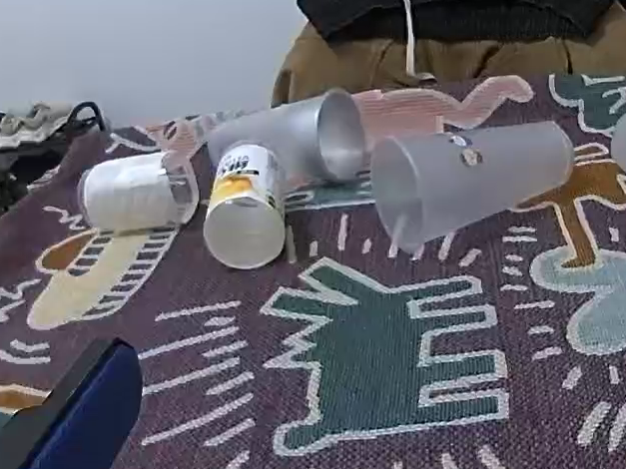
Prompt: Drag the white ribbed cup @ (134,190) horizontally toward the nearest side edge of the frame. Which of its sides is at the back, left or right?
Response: Right

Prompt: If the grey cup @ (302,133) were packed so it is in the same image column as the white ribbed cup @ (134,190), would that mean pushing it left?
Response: Yes

